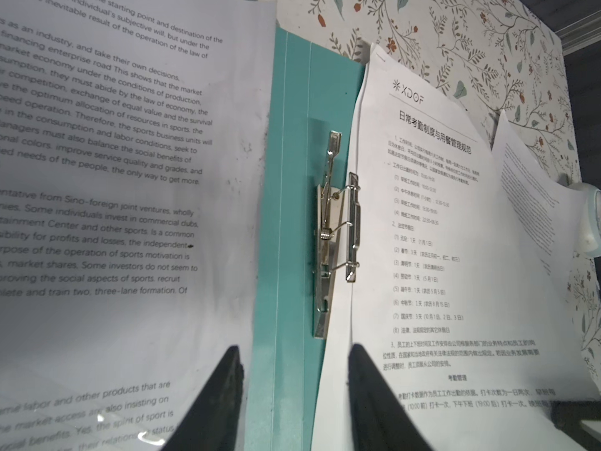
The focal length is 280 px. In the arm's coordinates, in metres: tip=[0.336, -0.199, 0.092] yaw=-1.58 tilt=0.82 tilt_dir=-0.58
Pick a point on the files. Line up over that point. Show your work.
Files: pixel (67, 168)
Spot straight below the gripper: (229, 326)
Error right in the image ≈ -0.078 m
Error up in the image ≈ 0.071 m
Image right, in the arm's axes = (cos(yaw), sin(yaw)) = (cos(-1.58), sin(-1.58)) = (-0.009, -1.000)
Image up, in the arm's axes = (-sin(yaw), cos(yaw)) = (1.000, -0.009)
Move = error right * image right + error up * image up = -0.078 * (-0.009, -1.000) + 0.071 * (1.000, -0.009) = (0.072, 0.077) m
Target = tip + move = (0.336, -0.199) + (0.072, 0.077) = (0.408, -0.122) m
Distance to move = sqrt(0.072^2 + 0.077^2) = 0.105 m
Lined up before moving (within 0.02 m)? 0.105 >= 0.02, so no
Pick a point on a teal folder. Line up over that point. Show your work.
Teal folder: pixel (292, 168)
Spot straight below the gripper: (229, 326)
Error right in the image ≈ 0.044 m
Error up in the image ≈ 0.090 m
Image right, in the arm's axes = (cos(yaw), sin(yaw)) = (cos(-1.58), sin(-1.58)) = (-0.009, -1.000)
Image up, in the arm's axes = (-sin(yaw), cos(yaw)) = (1.000, -0.009)
Move = error right * image right + error up * image up = 0.044 * (-0.009, -1.000) + 0.090 * (1.000, -0.009) = (0.090, -0.045) m
Target = tip + move = (0.336, -0.199) + (0.090, -0.045) = (0.426, -0.244) m
Distance to move = sqrt(0.090^2 + (-0.045)^2) = 0.101 m
Lined up before moving (within 0.02 m)? 0.101 >= 0.02, so no
